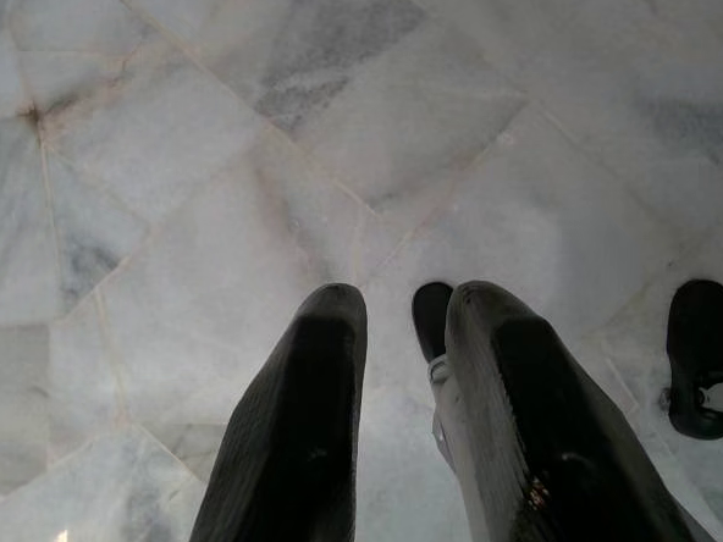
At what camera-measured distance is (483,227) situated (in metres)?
0.658

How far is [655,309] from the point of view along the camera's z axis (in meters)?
0.631

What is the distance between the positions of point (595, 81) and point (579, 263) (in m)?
0.239

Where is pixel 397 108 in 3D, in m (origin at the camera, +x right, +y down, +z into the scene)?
(0.049, -0.222, 0.673)

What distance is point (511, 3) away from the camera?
652 mm

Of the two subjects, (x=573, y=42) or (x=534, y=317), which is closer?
(x=534, y=317)

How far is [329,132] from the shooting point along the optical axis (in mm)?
687

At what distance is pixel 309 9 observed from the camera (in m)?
0.691

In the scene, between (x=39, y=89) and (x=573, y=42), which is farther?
(x=39, y=89)

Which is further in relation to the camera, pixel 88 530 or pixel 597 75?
pixel 88 530

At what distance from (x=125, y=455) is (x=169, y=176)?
41.6 centimetres

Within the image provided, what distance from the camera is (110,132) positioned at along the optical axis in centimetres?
73.5

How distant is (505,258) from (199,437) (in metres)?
0.498

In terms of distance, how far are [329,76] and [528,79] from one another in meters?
0.269

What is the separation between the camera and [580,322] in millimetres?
643

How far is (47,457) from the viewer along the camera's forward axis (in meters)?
0.758

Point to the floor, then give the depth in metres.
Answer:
(343,133), 0.684 metres

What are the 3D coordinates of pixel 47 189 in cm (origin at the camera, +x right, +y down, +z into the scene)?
(-47.3, -12.2, 75.2)
